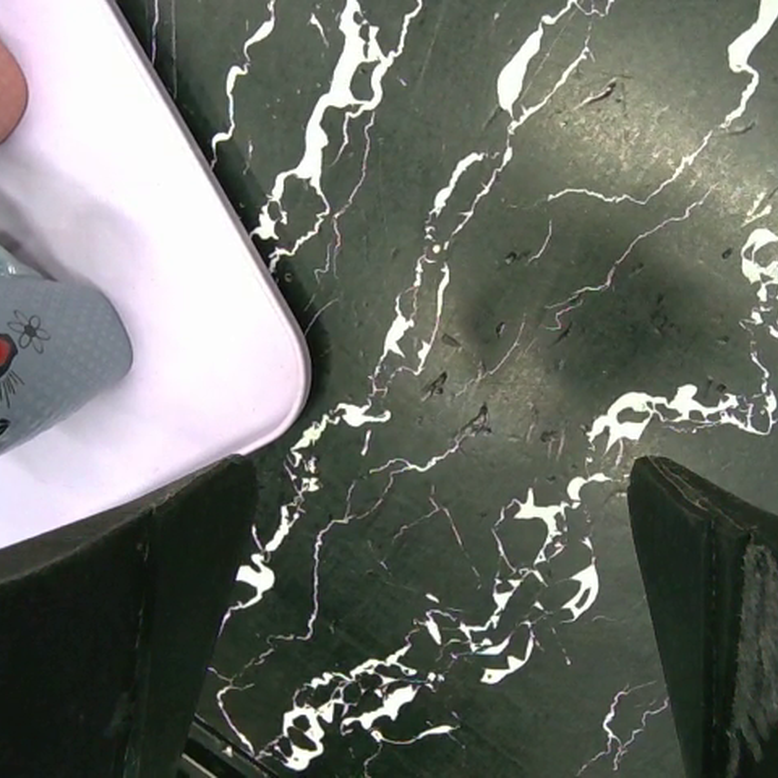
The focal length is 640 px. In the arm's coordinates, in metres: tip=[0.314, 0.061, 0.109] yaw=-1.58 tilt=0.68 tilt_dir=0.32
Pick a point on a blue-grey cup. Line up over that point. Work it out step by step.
Blue-grey cup: at (41, 341)
Spot straight below the gripper: (512, 379)
Error right in the image: about -0.157 m
Error up in the image: about 0.016 m
Image right, in the arm's axes = (cos(yaw), sin(yaw)) = (cos(-1.58), sin(-1.58)) = (-0.009, -1.000)
Image up, in the arm's axes = (-sin(yaw), cos(yaw)) = (1.000, -0.009)
Move = error right * image right + error up * image up = -0.157 * (-0.009, -1.000) + 0.016 * (1.000, -0.009) = (0.017, 0.157) m
Target = tip + move = (0.314, 0.061) + (0.017, 0.157) = (0.331, 0.218) m
Distance to move = sqrt(0.017^2 + 0.157^2) = 0.158 m
Already lined up (within 0.02 m)? 0.158 >= 0.02, so no
